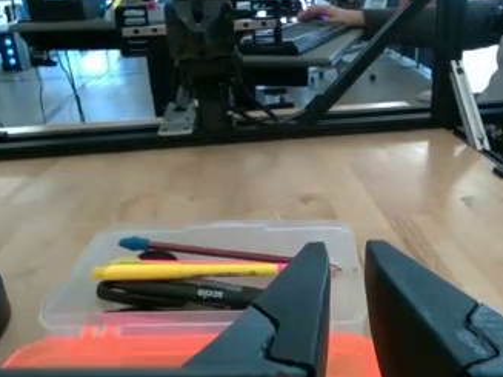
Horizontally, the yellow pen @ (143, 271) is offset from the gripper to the left.
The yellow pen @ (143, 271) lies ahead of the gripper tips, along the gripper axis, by 9.4 inches.
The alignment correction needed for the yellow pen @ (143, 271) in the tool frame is 5.1 inches left and 5.9 inches down.
